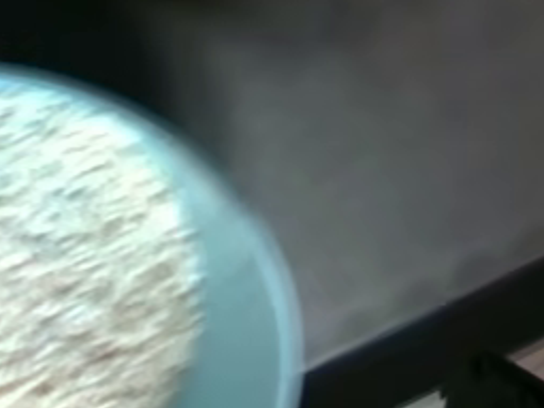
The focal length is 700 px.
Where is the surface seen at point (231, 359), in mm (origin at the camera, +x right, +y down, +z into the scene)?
(-9, 31, 143)

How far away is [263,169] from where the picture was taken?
0.16m

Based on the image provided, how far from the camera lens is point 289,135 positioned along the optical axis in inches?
6.35

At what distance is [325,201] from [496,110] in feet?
0.15

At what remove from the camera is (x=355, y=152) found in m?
0.17

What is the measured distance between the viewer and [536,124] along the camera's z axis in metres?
0.18

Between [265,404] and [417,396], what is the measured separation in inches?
2.65

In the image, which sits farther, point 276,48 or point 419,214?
point 419,214

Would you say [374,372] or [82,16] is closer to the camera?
[82,16]

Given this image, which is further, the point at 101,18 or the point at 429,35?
the point at 429,35

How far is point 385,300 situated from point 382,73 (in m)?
0.06

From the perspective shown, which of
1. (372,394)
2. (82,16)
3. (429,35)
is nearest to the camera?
(82,16)

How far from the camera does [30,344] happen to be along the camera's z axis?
14.8cm

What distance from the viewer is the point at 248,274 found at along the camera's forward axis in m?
0.12

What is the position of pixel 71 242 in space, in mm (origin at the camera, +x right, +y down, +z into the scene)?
(-41, 8, 140)

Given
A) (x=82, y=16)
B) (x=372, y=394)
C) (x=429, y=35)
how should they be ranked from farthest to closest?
1. (x=372, y=394)
2. (x=429, y=35)
3. (x=82, y=16)

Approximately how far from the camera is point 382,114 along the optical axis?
0.17 metres

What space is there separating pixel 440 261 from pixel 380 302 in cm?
1.9

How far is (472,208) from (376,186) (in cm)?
2.8

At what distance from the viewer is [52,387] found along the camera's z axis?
15.4 cm

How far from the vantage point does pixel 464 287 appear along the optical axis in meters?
0.19

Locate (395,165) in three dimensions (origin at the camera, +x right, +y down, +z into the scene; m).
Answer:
(0.029, -0.010, 0.172)

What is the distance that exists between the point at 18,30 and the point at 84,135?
2.6 centimetres
